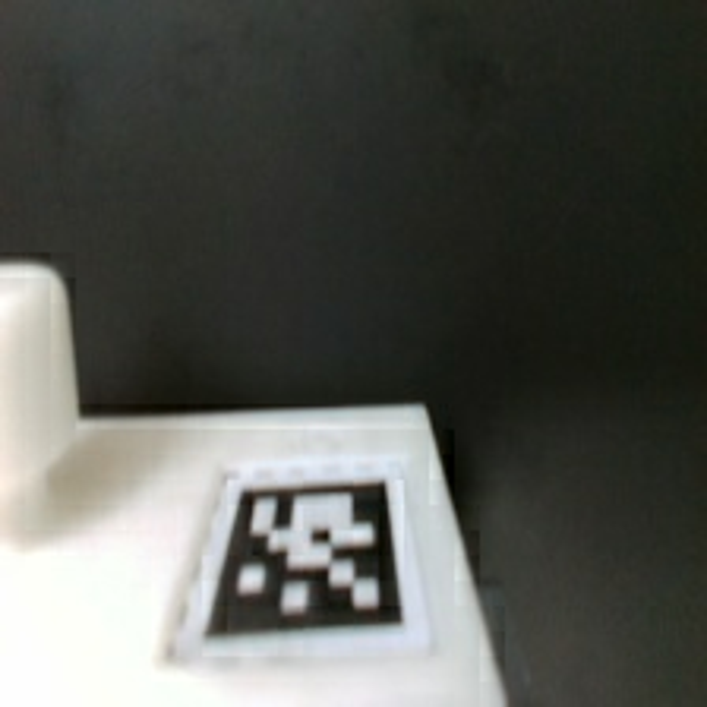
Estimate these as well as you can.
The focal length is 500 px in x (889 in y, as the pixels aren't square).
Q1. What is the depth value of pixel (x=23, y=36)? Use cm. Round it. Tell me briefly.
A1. The depth of pixel (x=23, y=36) is 9cm.

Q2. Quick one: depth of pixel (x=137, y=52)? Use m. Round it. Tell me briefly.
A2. The camera is separated from pixel (x=137, y=52) by 0.09m.

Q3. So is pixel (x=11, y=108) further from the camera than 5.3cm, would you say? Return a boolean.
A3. True

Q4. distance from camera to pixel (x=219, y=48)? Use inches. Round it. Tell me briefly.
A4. In this image, the depth of pixel (x=219, y=48) is roughly 4in.

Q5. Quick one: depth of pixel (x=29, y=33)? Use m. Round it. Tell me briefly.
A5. The estimated depth of pixel (x=29, y=33) from the camera is 0.09m.

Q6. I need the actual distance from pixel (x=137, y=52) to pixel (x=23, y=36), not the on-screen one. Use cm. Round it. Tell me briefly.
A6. Straight-line distance, pixel (x=137, y=52) to pixel (x=23, y=36): 2cm.

